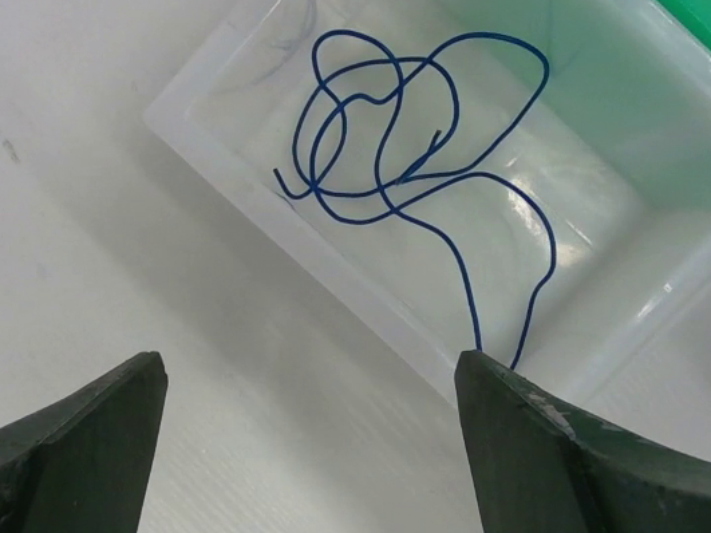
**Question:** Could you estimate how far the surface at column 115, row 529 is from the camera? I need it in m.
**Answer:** 0.106

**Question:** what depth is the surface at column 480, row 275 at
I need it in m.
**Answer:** 0.245

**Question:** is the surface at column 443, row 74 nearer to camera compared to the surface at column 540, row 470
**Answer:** nope

